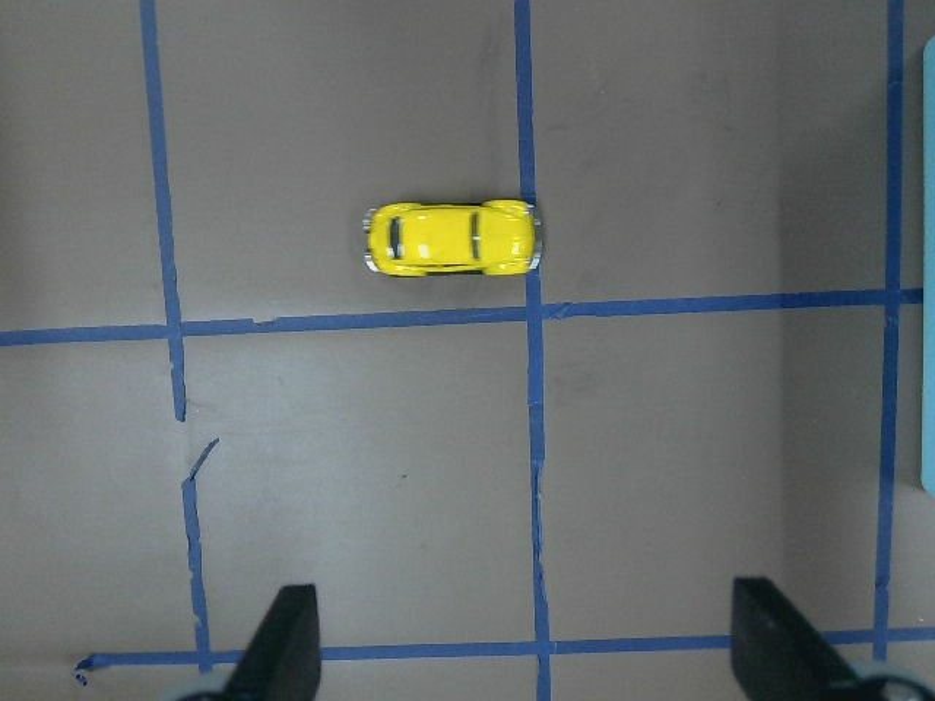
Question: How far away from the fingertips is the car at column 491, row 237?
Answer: approx. 298 mm

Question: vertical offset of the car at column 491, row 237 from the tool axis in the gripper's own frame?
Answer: 105 mm up

